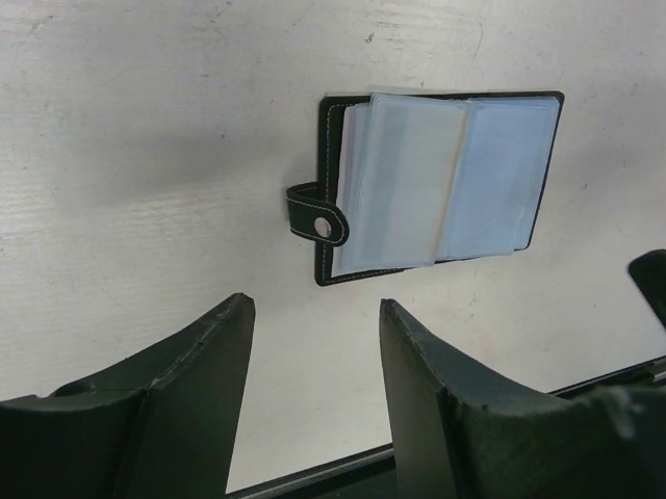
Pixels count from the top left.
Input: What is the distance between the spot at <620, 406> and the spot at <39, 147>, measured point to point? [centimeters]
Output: 20.6cm
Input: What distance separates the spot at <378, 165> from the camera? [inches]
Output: 9.1in
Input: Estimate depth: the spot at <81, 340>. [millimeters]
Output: 217mm
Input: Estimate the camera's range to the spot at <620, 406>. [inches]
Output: 1.3in
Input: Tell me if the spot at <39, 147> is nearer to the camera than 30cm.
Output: yep
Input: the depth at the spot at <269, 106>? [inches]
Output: 8.2in
